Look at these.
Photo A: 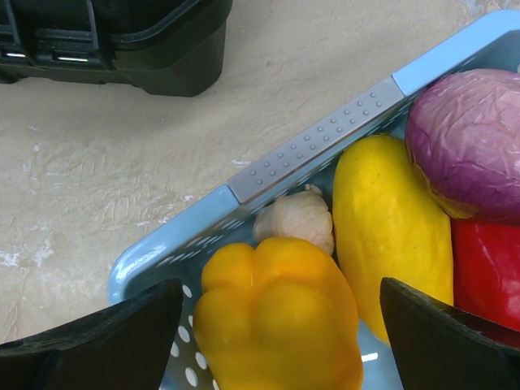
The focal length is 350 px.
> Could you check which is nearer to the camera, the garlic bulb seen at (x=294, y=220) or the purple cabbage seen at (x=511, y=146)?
The closer one is the purple cabbage.
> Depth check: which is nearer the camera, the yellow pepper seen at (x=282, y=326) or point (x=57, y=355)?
Going with point (x=57, y=355).
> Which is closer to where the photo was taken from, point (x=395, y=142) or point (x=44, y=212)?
Looks like point (x=395, y=142).
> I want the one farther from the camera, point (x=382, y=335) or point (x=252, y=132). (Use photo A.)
Point (x=252, y=132) is further away.
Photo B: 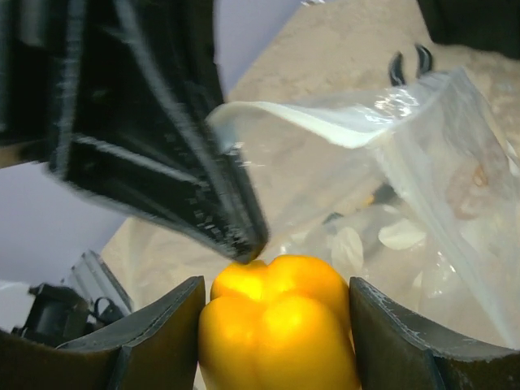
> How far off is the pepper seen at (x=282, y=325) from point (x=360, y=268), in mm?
Just about 256 millimeters.
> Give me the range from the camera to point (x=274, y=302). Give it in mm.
I'd estimate 123 millimeters.
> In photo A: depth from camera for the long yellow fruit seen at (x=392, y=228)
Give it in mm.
Its depth is about 158 millimeters.
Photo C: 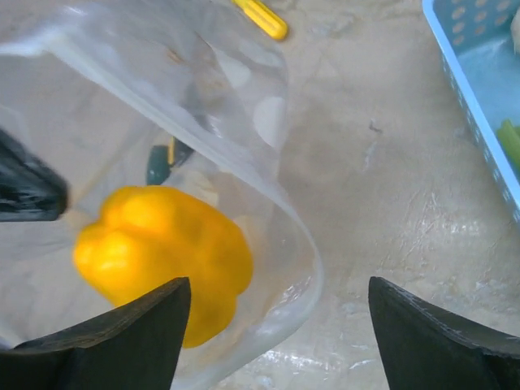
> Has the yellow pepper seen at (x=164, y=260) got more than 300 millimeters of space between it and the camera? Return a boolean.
false
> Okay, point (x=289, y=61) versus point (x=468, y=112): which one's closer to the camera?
The nearer one is point (x=468, y=112).
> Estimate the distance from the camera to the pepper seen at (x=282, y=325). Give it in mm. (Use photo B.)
Roughly 113 millimeters from the viewpoint.
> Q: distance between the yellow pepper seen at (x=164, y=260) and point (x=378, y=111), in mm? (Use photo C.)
Close to 221 millimeters.
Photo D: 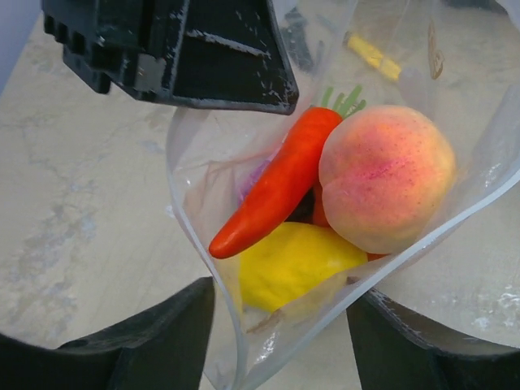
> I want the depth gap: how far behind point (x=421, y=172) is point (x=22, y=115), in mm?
376 millimeters farther.
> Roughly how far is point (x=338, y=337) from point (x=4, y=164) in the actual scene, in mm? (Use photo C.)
Straight line: 252 millimeters.
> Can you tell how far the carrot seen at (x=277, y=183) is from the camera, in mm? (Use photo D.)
187 millimeters from the camera.
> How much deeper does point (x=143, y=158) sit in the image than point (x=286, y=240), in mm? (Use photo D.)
Close to 229 millimeters.
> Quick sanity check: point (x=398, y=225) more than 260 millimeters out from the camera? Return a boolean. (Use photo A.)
false
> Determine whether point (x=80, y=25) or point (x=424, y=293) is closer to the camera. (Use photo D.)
Point (x=80, y=25) is closer to the camera.
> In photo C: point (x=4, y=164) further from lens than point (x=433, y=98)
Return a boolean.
false
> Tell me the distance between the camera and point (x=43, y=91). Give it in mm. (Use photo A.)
Point (x=43, y=91) sits about 233 millimeters away.
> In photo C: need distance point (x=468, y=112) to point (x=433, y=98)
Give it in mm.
Roughly 52 millimeters.
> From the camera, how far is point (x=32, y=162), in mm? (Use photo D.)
The camera is 494 millimeters from point (x=32, y=162).
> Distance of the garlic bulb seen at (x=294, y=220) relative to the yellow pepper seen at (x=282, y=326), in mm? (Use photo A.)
About 62 millimeters.
